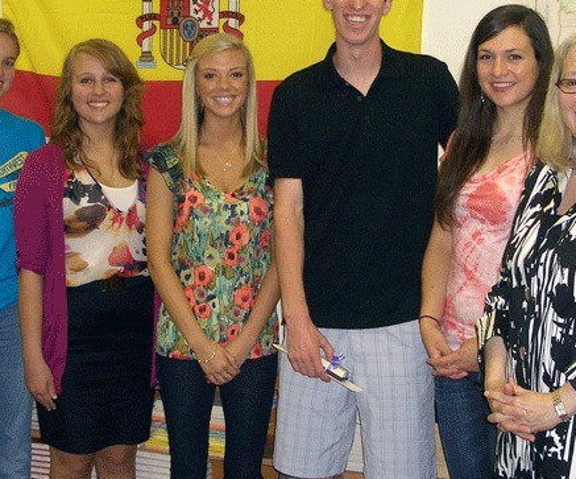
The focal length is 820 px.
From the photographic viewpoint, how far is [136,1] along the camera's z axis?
3128 mm

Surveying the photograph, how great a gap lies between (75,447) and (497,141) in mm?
1399

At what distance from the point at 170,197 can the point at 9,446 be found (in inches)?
36.8

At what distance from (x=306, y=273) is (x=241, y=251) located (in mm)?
195

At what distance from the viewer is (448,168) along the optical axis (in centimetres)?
202

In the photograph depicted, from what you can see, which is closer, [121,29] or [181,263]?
[181,263]

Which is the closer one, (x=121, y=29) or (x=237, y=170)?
(x=237, y=170)

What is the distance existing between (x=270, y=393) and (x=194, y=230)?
1.64 feet

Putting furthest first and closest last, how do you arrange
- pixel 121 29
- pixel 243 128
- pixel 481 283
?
pixel 121 29
pixel 243 128
pixel 481 283

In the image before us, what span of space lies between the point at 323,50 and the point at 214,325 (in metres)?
1.20

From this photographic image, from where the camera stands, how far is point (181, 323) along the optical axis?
2.19 metres

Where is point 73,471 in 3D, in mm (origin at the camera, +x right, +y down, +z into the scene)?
(-606, 654, 2341)

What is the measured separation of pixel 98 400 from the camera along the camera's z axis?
2.30 meters

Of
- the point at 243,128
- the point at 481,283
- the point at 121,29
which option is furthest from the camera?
the point at 121,29

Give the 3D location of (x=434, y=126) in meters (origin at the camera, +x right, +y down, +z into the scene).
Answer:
(0.39, -0.30, 2.14)

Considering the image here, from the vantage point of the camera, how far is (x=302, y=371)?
215 centimetres

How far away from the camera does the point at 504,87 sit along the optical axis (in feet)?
6.32

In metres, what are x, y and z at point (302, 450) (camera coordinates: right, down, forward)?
(0.04, 0.56, 2.18)

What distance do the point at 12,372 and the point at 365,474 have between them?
108 centimetres

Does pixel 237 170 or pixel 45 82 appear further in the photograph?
pixel 45 82

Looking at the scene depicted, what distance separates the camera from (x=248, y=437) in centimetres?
222

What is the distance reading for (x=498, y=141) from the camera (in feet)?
6.56

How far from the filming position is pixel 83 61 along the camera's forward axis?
2287 millimetres
